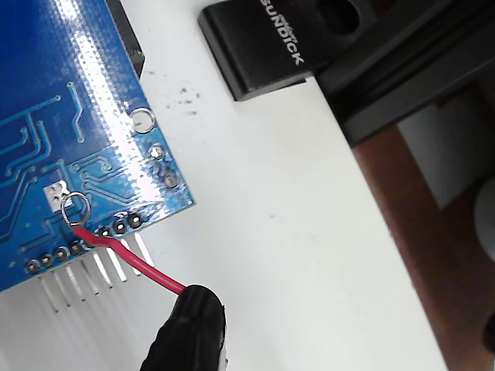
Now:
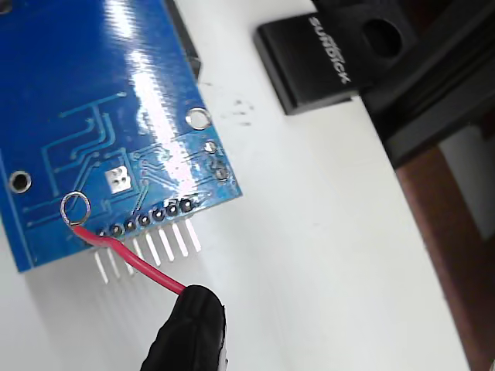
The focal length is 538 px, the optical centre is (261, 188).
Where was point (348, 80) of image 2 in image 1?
[301, 61]
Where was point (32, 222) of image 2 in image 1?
out of view
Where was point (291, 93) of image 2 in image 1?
[241, 78]
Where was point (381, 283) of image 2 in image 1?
[345, 276]
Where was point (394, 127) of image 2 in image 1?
[353, 107]
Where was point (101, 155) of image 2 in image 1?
[38, 170]
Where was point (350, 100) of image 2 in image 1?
[304, 81]
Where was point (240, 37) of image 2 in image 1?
[184, 19]
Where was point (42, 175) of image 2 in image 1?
out of view
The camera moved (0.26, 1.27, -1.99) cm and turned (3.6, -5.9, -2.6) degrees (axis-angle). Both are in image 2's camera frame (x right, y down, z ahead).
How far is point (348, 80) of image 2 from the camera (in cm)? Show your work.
In image 1: (301, 61)
Lens distortion: small
Corrected for the turn = (301, 61) rotated by (-3.6, 5.9, 2.6) degrees = (361, 98)
Parallax in y = 98 - 80 = 18 px
Pixels from centre = 98 - 188 = -90 px
Depth = (focal length * move down - pixels from centre * move ahead) / parallax = (538 * 1.27 - (-90) * (-1.99)) / 18 = (683.26 - 179.1) / 18 = 504.16 / 18 = 28.0 cm
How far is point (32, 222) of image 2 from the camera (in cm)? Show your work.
In image 1: out of view, so can't triangulate
Depth ≈ 16.7 cm
